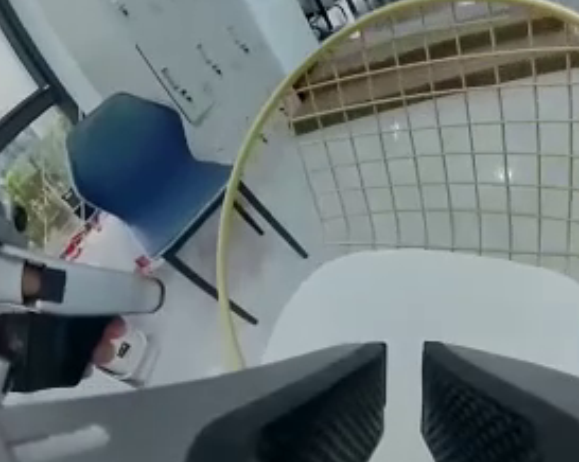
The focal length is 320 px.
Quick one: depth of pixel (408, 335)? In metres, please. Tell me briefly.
Looks like 0.34 m.
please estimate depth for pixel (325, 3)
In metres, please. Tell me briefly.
Estimated at 2.66 m.
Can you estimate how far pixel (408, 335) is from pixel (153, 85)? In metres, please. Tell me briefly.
Around 1.46 m.
